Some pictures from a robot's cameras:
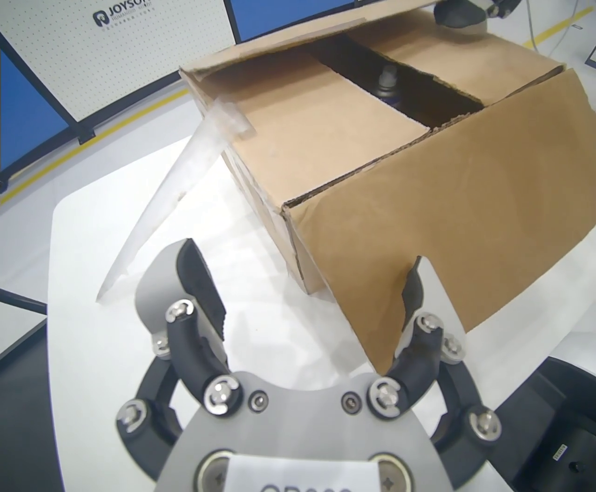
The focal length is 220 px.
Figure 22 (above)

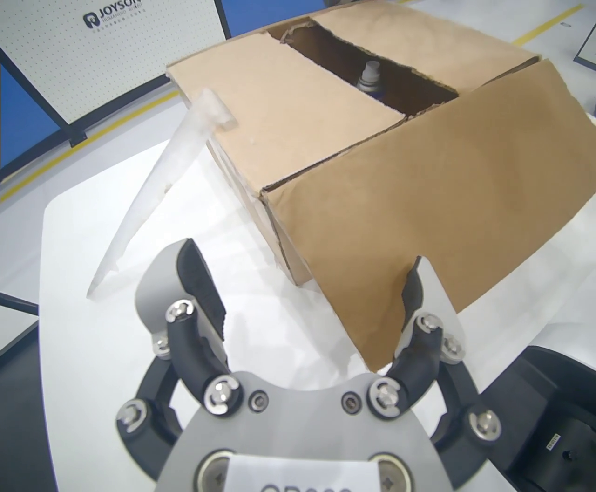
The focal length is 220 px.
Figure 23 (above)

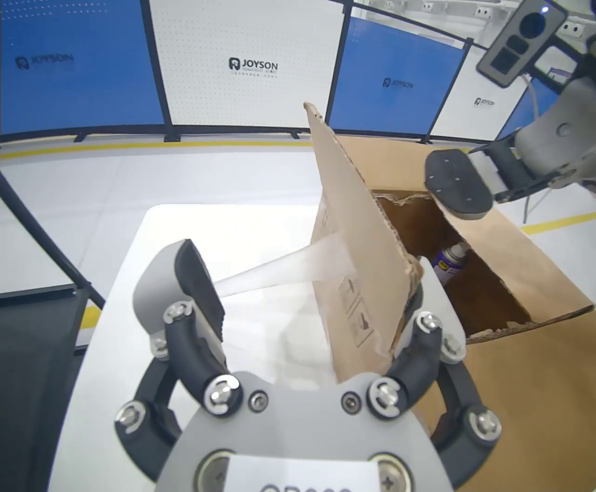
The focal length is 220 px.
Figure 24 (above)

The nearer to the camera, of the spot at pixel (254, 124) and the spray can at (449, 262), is the spray can at (449, 262).
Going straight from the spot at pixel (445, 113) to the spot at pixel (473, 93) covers 13.6 inches.
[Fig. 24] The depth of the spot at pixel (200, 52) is 65.4 inches.
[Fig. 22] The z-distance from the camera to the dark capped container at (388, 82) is 10.7 inches.
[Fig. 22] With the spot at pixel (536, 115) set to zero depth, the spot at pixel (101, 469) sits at 2.2 inches.
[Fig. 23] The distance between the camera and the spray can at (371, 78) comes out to 11.0 inches.
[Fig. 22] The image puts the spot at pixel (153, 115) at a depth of 66.1 inches.
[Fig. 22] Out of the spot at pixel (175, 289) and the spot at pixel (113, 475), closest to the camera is the spot at pixel (175, 289).
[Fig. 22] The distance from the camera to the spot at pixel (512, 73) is 6.9 inches.
